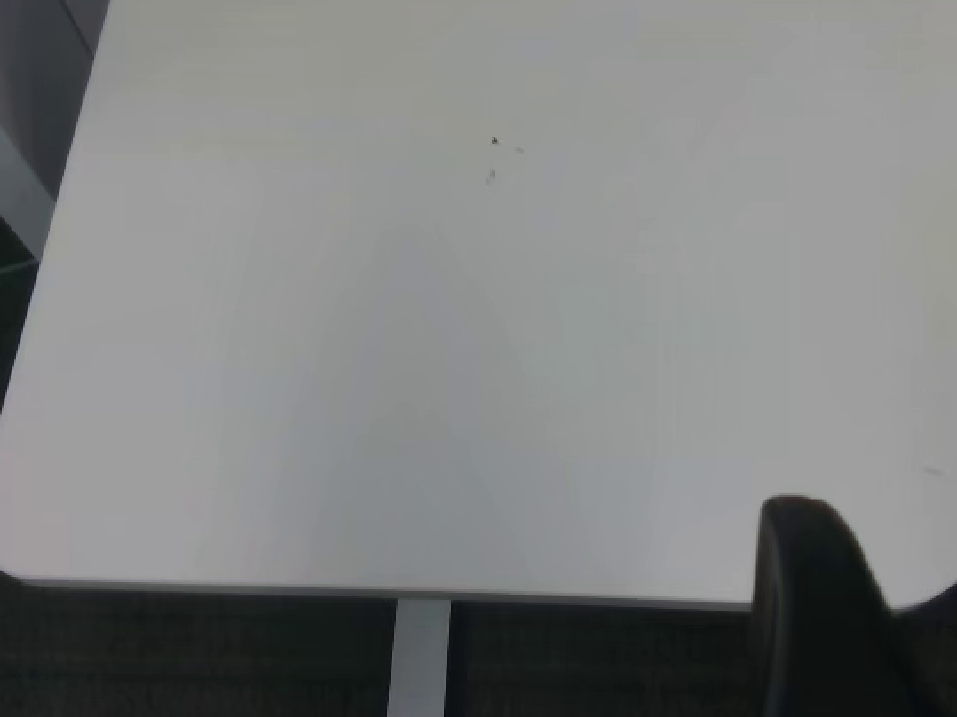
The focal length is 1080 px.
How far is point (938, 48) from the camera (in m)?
0.59
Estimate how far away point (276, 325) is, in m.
0.53
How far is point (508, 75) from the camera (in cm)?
59.3
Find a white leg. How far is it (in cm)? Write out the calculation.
Location: (414, 716)
Edges: (392, 669), (445, 672)
Size in the image = √((445 - 392)² + (672 - 669)²) = 53 px
Real size ≈ 5.9 cm
Distance from the camera = focal length · real size / size in the image = 1080 · 5.9 / 53 = 120.2 cm
